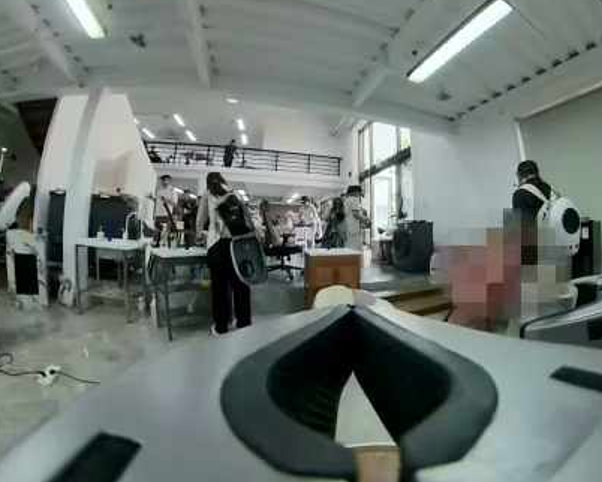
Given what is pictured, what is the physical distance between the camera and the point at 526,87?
1.546 m

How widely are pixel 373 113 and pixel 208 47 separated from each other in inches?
90.68

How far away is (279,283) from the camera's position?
3114mm

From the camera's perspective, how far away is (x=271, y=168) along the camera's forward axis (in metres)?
5.938

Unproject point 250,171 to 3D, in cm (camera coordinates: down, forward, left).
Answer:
(-180.9, 588.6, 137.9)

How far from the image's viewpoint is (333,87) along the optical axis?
257.5cm

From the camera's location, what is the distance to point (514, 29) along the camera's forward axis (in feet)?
2.982

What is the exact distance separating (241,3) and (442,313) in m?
3.912

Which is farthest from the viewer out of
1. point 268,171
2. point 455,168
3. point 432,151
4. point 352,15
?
point 268,171

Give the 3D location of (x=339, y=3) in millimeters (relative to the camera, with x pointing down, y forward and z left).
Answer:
(-1972, 1244, -213)

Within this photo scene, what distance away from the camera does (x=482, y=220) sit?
2.766 metres

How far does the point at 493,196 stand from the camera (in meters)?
2.526

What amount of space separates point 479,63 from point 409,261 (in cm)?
313.5

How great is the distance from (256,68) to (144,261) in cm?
281.4

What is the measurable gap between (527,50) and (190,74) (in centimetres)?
402.2

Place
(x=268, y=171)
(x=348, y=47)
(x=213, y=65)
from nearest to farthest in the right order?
(x=348, y=47), (x=213, y=65), (x=268, y=171)

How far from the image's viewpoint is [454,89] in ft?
7.006

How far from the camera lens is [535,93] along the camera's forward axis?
1487mm

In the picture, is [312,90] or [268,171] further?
[268,171]

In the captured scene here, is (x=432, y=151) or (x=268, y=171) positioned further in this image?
(x=268, y=171)

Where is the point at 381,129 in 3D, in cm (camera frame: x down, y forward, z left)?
(-283.9, 502.3, -198.8)

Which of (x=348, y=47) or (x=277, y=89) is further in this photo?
(x=277, y=89)

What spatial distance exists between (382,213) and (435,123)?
2.665 meters
